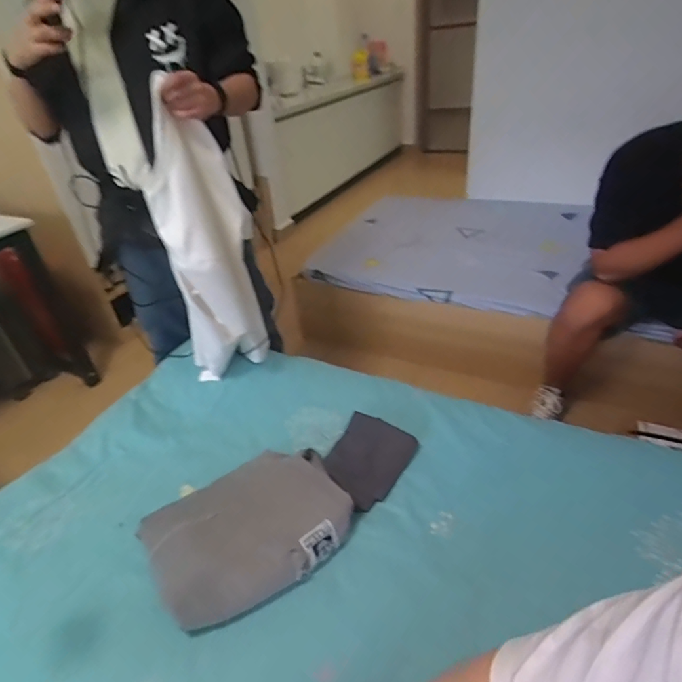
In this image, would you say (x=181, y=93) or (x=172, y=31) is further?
(x=172, y=31)

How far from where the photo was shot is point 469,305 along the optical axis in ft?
5.981

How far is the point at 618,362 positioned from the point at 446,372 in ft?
2.207

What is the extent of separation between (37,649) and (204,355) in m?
0.712

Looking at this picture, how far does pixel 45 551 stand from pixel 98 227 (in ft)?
2.752

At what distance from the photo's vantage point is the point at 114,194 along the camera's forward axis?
116.6cm

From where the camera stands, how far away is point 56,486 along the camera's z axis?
3.444ft

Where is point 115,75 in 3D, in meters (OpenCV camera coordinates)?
(-0.530, -0.626, 1.034)

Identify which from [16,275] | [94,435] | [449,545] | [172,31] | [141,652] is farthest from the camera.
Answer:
[16,275]

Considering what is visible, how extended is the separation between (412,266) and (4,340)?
1.959 metres

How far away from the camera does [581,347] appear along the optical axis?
1556 millimetres

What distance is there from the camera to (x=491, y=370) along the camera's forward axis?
74.92 inches

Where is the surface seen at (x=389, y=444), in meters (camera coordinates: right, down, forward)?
(0.111, 0.238, 1.011)

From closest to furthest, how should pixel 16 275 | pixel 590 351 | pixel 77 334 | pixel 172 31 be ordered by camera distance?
pixel 172 31 < pixel 590 351 < pixel 16 275 < pixel 77 334

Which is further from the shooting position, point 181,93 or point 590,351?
point 590,351

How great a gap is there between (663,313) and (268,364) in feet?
4.195

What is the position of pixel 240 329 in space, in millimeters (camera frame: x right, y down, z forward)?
(-267, -31, 1172)

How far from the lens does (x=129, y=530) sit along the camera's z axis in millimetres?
912

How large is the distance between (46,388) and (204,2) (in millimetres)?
1928

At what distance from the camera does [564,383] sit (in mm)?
1800

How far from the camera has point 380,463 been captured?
97.6cm

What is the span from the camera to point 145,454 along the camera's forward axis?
109.8 centimetres
